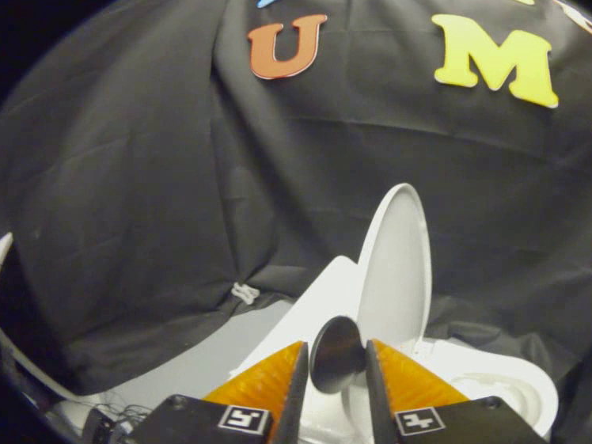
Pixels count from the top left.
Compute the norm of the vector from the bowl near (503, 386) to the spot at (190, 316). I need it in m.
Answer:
They're about 1.286 meters apart.
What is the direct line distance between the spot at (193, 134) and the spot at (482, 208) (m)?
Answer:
I get 1.161 meters.
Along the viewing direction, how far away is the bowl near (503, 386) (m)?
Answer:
The camera is 0.276 meters from the bowl near (503, 386).
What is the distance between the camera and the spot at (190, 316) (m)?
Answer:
Roughly 1.116 meters.
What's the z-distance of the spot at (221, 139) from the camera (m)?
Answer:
1.062 meters or so.
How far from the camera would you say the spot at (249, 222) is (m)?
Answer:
Maybe 1.243 meters.
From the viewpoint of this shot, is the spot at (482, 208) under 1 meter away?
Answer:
yep
